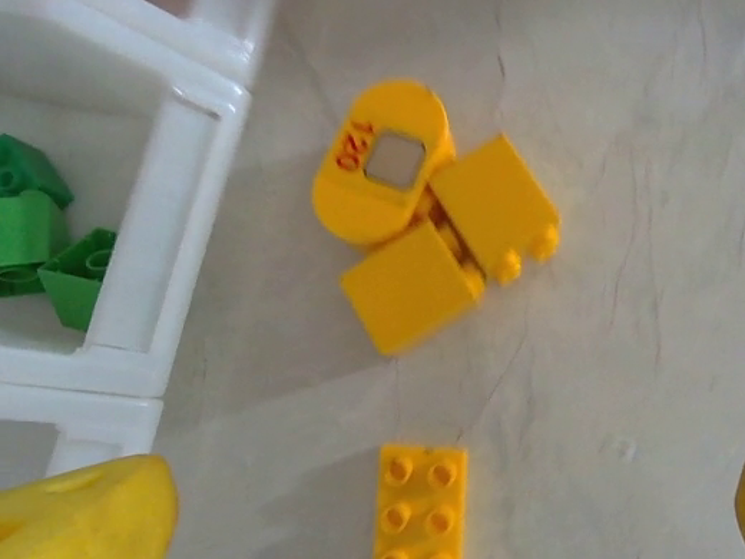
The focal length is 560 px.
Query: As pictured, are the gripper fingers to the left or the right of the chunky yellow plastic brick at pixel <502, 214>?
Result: left
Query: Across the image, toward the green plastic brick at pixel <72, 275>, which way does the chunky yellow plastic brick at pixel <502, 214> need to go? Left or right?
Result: left
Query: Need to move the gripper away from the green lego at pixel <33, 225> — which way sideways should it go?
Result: right
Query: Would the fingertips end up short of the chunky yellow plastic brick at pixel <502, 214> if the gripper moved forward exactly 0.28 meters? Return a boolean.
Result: False
